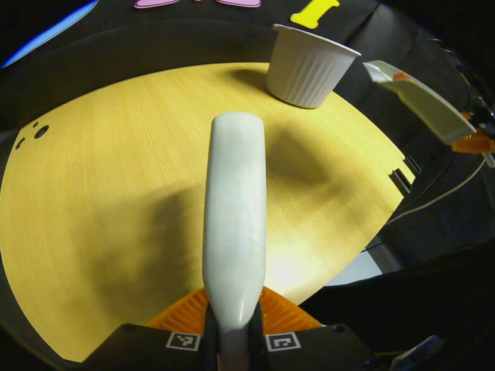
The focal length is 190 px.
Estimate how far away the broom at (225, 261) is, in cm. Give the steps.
Physical span: about 3.6 cm
Edge pixels: (203, 261), (265, 262)
Apparent span = sqrt((265 - 203)^2 + (262 - 261)^2) = 62 px
Distance = focal length * physical span / apparent span = 190 * 3.6 / 62 = 11.0 cm
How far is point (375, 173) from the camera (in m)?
0.349
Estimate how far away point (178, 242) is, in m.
0.225
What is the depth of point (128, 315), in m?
0.168
